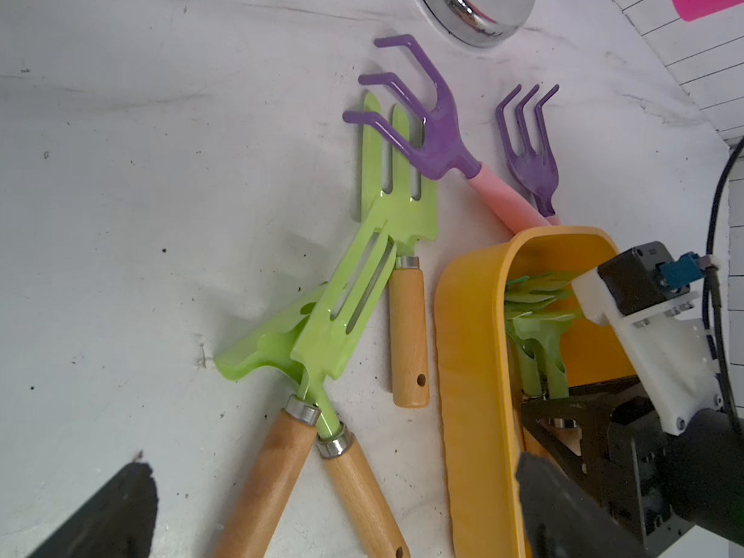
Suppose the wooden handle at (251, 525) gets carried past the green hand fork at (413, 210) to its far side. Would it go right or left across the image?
Right.

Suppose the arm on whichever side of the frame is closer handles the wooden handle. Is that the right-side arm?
No.

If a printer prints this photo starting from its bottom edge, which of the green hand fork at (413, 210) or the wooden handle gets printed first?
The wooden handle.

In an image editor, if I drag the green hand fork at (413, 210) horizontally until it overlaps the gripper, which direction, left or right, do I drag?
Left.

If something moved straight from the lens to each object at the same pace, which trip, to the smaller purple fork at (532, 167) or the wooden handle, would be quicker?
The wooden handle.

